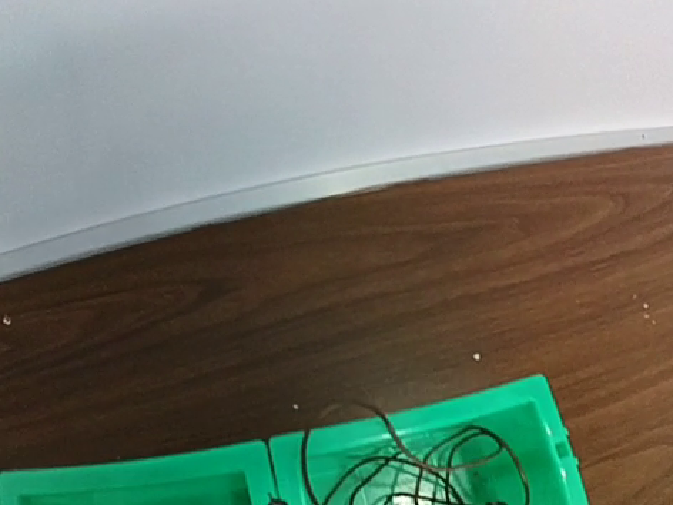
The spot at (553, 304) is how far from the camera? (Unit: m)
0.295 m
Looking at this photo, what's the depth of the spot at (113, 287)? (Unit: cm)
29.2 cm
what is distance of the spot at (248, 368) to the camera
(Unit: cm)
26.8 cm
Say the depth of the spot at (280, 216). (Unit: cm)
32.4 cm
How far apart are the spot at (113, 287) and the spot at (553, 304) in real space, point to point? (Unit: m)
0.291 m
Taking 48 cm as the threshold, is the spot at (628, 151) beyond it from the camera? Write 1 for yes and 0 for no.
0
